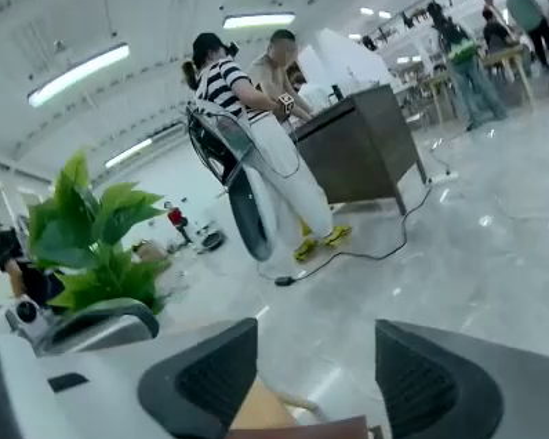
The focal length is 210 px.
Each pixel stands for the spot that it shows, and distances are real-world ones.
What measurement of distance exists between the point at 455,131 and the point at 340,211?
5.997 ft

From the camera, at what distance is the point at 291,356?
72.8 cm

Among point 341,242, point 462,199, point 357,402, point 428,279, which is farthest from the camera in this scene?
point 341,242

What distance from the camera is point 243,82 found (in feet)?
2.924

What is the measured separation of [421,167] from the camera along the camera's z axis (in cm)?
120.5

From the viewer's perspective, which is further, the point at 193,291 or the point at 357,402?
the point at 193,291

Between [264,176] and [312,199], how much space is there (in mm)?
286

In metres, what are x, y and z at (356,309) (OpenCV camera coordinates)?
(0.313, 0.360, 0.741)

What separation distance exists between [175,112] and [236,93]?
4504mm

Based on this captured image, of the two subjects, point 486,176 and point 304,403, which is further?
point 486,176

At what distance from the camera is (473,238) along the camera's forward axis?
2.047 feet

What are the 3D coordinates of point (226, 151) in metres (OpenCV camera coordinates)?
(-0.250, -0.347, 1.049)

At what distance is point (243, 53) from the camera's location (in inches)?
133.26

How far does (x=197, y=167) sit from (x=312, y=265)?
5.401 metres

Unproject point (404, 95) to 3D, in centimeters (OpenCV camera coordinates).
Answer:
(205.6, -204.1, 267.1)

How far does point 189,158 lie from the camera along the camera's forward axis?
222.69 inches

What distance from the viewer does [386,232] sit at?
3.441 ft

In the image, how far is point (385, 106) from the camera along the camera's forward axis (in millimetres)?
1019

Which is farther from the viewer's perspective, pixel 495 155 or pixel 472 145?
pixel 472 145

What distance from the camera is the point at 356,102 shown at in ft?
3.000

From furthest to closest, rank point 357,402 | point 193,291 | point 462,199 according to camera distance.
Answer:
point 193,291 → point 462,199 → point 357,402

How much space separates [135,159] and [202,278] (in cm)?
443.1

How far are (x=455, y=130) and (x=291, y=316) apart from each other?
2.720 meters
